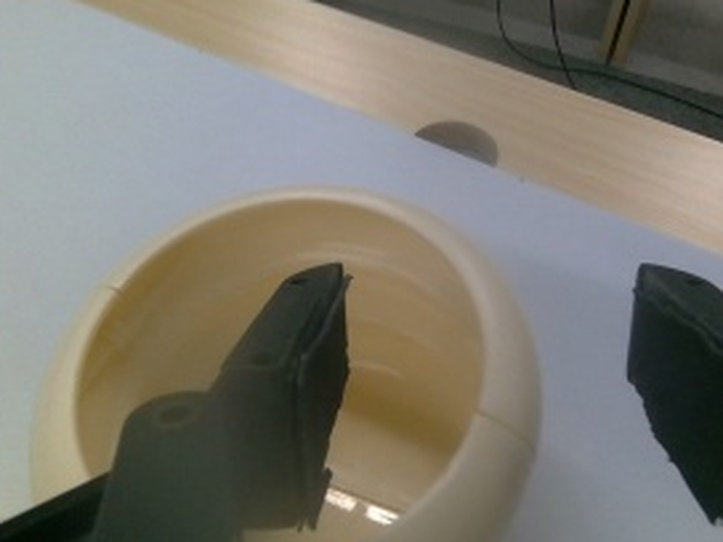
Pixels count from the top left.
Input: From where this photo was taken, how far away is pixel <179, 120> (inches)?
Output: Maybe 12.0 inches.
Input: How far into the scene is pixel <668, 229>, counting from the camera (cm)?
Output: Depth: 27.1 centimeters.
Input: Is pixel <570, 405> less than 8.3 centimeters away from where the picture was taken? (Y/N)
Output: N
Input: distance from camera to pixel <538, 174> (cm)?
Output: I'd estimate 29.8 centimeters.
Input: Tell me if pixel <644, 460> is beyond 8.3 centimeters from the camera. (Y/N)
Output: Y
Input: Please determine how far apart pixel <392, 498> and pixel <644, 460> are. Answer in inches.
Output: Around 3.4 inches.
